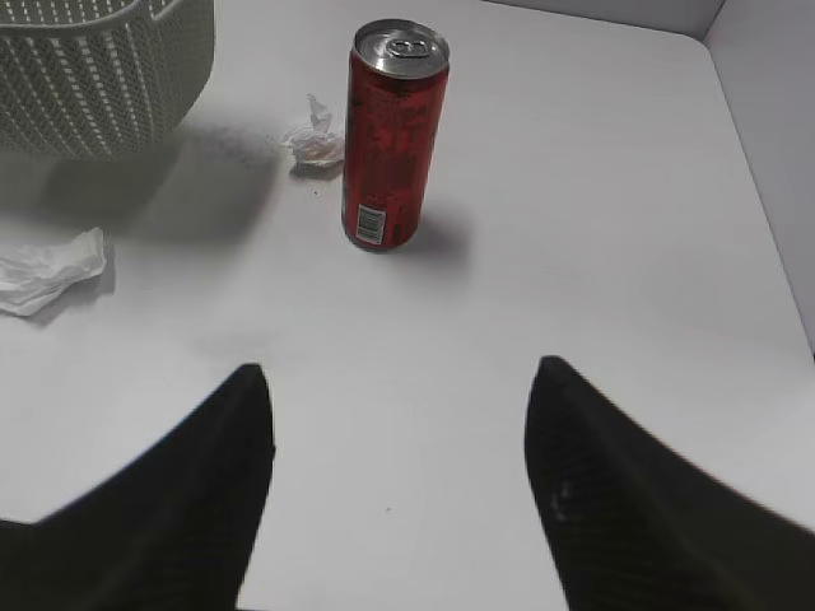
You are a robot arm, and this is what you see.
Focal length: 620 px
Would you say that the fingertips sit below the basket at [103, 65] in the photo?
yes
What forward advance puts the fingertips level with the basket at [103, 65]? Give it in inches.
9.8 inches
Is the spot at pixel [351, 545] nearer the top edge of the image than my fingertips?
no
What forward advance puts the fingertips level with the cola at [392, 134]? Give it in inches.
10.3 inches
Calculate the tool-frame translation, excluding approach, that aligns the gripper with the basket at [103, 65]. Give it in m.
left by 0.151 meters, up by 0.040 meters
